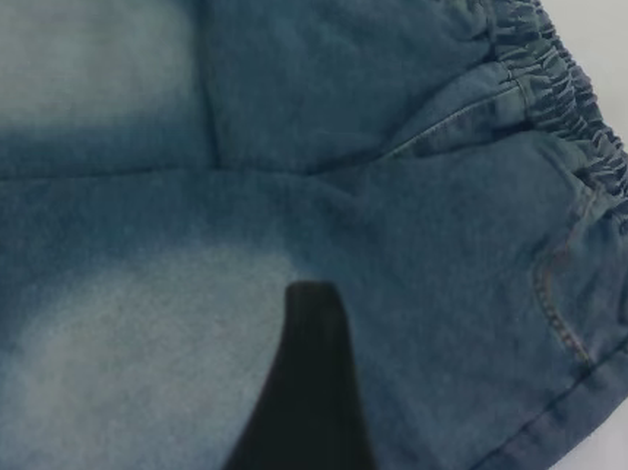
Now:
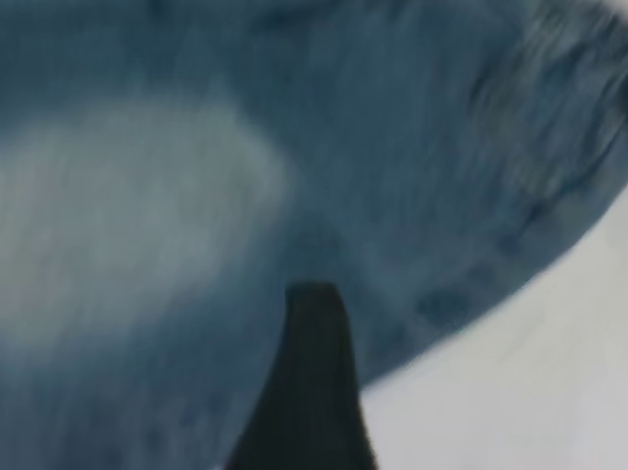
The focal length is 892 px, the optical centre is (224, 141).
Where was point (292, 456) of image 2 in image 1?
on the gripper
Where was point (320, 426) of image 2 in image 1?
on the gripper
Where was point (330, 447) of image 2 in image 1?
on the gripper
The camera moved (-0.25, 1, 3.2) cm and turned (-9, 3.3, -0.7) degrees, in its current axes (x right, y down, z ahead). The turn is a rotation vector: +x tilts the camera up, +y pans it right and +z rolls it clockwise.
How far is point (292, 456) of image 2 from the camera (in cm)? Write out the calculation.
Same point in image 1: it moves with the camera, so can't triangulate
Depth by eye ≈ 8.4 cm
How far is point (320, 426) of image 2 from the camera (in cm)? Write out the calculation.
Same point in image 1: it moves with the camera, so can't triangulate
Depth by eye ≈ 9.0 cm
